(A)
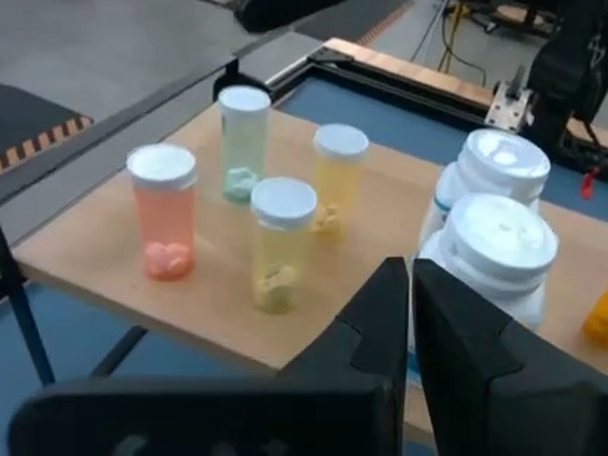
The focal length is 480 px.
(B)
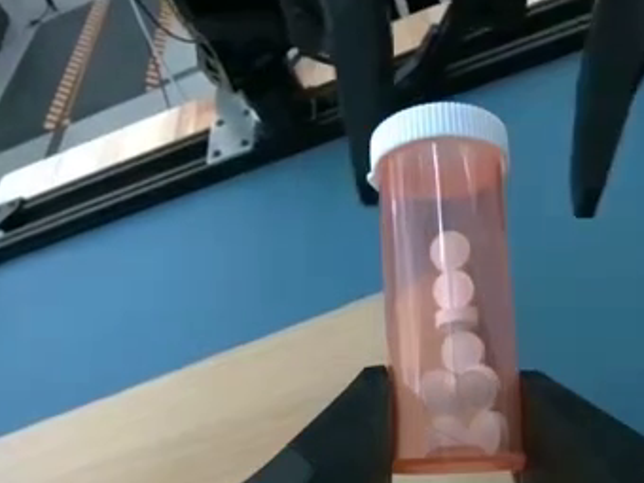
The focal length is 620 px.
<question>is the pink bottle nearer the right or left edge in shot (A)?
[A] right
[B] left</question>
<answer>B</answer>
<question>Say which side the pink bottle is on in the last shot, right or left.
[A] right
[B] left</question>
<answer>A</answer>
